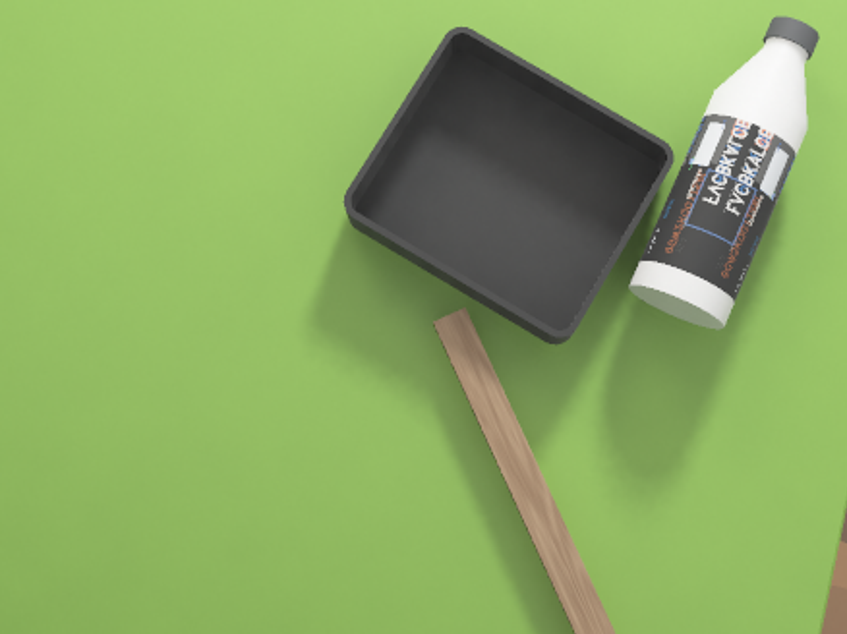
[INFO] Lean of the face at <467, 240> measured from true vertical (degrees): 90°
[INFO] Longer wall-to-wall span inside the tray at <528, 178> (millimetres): 143 millimeters
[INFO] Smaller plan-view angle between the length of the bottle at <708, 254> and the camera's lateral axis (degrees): 65°
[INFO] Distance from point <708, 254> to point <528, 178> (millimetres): 123 millimeters
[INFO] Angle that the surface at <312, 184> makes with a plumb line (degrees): 90°
